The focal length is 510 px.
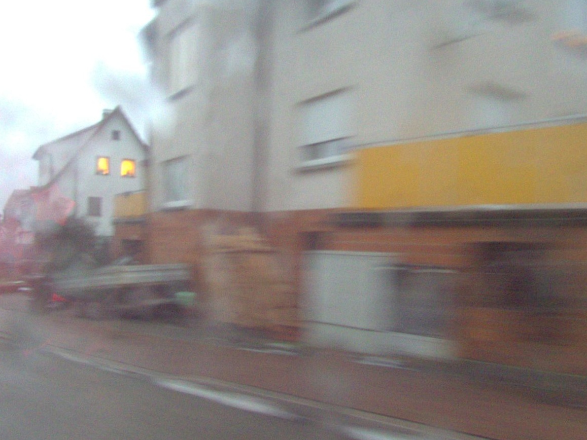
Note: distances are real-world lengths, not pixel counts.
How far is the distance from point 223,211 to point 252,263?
1.57 meters

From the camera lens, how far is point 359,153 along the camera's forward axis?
932 cm

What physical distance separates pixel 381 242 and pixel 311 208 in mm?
3357

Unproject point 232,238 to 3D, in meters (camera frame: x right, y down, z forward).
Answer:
(-1.35, 0.40, 11.04)

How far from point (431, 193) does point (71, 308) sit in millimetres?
8421

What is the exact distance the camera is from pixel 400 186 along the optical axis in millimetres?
7194

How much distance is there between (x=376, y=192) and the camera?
7.43 m

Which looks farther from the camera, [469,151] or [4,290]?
[4,290]

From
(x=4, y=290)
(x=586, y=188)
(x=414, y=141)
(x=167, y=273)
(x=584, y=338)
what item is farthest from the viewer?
(x=4, y=290)

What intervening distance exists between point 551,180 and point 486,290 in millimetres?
1448

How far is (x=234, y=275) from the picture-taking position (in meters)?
10.0

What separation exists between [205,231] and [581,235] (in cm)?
754

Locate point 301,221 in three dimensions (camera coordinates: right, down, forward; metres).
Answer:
(0.15, 0.03, 10.49)

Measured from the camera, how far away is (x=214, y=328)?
32.3 feet

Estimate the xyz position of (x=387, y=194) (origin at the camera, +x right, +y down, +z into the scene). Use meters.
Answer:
(1.31, -0.34, 7.32)

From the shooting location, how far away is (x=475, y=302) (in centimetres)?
639

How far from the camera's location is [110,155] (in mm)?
28459

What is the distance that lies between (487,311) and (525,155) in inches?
72.6

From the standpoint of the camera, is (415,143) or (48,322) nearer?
(415,143)

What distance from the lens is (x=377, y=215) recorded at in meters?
7.25

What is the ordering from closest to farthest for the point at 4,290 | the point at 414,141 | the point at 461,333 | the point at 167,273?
the point at 461,333 < the point at 414,141 < the point at 167,273 < the point at 4,290

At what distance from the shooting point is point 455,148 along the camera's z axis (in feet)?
22.1

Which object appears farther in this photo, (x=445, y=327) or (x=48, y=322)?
(x=48, y=322)
